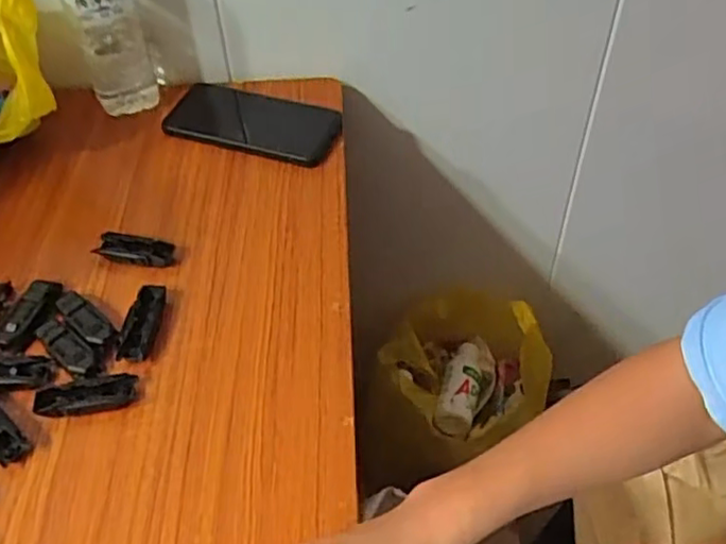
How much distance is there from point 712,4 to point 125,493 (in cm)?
70.7

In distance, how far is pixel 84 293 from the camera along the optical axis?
538 mm

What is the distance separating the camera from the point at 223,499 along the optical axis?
1.388ft

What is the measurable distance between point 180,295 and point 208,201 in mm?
102

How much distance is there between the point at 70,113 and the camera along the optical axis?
2.162 feet

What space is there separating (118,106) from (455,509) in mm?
542

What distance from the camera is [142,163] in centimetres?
64.6

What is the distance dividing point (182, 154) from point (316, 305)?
231 millimetres

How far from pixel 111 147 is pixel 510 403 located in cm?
67.4

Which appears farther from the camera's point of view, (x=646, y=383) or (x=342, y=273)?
(x=342, y=273)

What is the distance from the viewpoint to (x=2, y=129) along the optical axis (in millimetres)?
583

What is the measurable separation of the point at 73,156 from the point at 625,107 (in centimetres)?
57.8

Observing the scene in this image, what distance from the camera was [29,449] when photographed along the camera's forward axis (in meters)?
0.444

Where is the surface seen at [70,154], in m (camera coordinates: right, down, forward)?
(-0.285, -0.114, 0.664)

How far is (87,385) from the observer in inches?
18.54

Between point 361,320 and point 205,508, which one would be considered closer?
point 205,508

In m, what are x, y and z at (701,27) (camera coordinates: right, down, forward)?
(0.353, -0.256, 0.712)

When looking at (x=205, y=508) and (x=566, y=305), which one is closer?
(x=205, y=508)

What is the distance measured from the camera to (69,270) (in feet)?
1.883

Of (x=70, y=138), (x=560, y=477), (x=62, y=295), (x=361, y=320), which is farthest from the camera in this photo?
(x=361, y=320)

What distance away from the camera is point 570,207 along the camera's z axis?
84.7 cm

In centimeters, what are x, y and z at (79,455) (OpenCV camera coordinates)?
(-18.7, 12.1, 44.9)

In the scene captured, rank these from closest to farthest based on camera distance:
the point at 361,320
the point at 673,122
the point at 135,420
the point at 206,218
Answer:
the point at 135,420 → the point at 206,218 → the point at 673,122 → the point at 361,320
